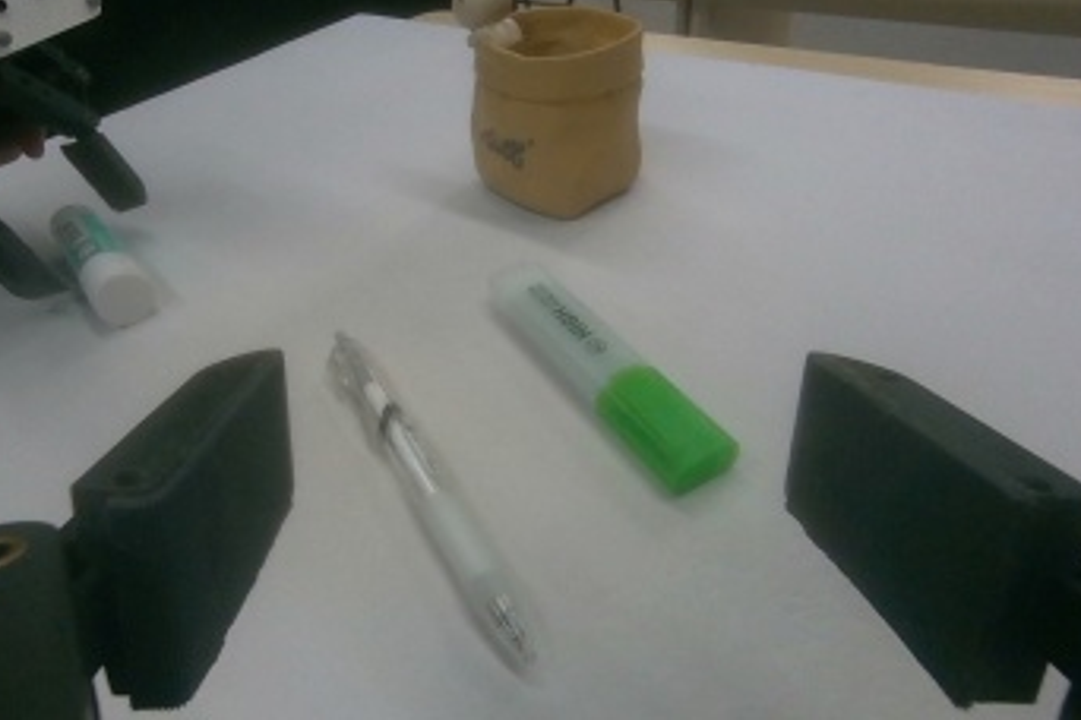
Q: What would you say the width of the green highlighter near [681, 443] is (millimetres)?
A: 22 millimetres
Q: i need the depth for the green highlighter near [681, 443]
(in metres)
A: 0.197 metres
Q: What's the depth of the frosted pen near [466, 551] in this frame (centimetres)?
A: 18.8 centimetres
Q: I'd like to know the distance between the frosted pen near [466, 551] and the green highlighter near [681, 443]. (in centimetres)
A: 6.8 centimetres
